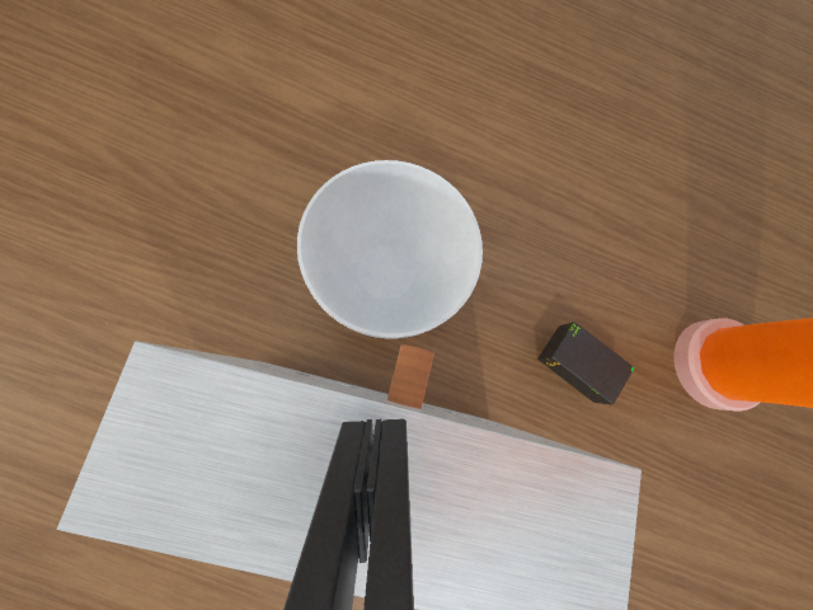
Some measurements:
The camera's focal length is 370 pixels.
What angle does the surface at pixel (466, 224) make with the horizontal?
84°
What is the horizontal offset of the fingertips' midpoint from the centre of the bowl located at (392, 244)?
12.2 centimetres
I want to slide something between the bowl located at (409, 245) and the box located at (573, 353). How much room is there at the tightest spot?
10.2 centimetres
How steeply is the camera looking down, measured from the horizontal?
77°
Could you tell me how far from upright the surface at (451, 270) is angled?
33°
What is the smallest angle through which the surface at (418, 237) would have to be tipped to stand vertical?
48°
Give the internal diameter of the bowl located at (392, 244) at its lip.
13.7 centimetres
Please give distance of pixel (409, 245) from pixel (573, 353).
18.1 centimetres
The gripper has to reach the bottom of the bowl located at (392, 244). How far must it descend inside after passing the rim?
7.4 centimetres
